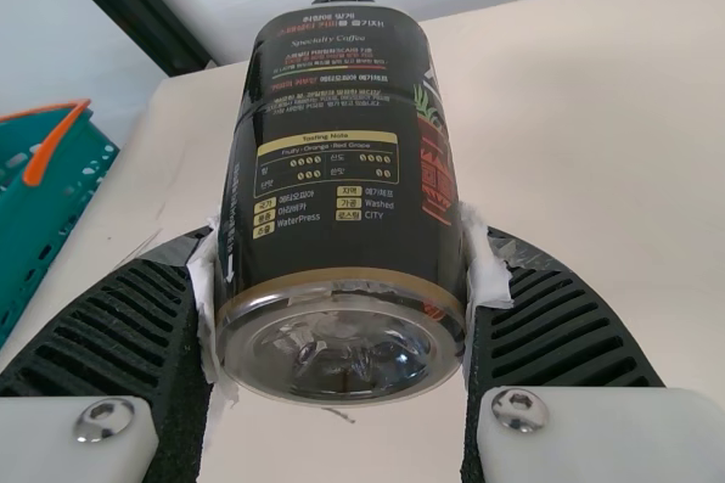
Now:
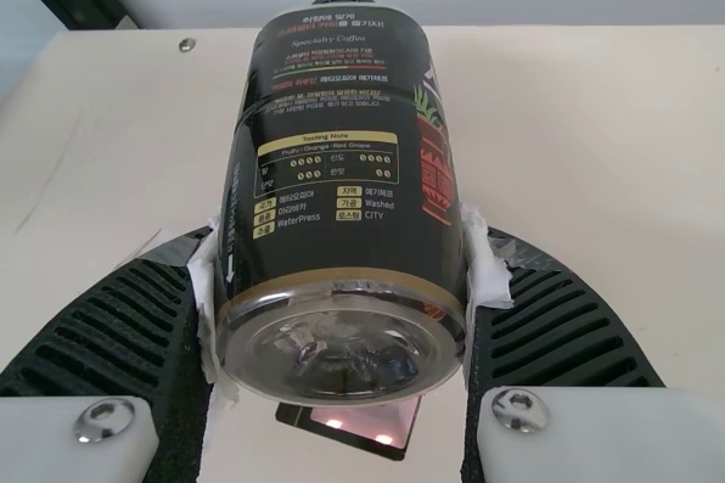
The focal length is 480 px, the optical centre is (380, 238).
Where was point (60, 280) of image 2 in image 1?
hidden
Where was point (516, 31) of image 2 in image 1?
[507, 7]
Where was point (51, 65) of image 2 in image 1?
[161, 102]
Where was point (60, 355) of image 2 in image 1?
on the gripper
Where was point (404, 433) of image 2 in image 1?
hidden
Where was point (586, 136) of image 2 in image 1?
[563, 69]
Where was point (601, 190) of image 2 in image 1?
[576, 103]
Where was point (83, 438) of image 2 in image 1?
on the gripper
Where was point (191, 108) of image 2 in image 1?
hidden
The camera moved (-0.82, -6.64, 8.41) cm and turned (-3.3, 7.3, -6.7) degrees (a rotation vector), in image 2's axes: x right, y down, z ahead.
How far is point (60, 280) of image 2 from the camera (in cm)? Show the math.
Match in image 1: hidden, so can't triangulate
Estimated depth: about 28.5 cm
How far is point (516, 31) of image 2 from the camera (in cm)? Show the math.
Match in image 1: (507, 7)
Lens distortion: small
With the camera's turn undone = (507, 7) rotated by (3.3, -7.3, 6.7) degrees = (474, -8)
Parallax in x = 474 - 516 = -42 px
Pixels from centre = 474 - 380 = 94 px
Depth = (focal length * move right - pixels from centre * move ahead) / parallax = (480 * (-0.82) - 94 * 8.41) / (-42) = (-393.6 - 790.54) / (-42) = -1184.14 / (-42) = 28.2 cm
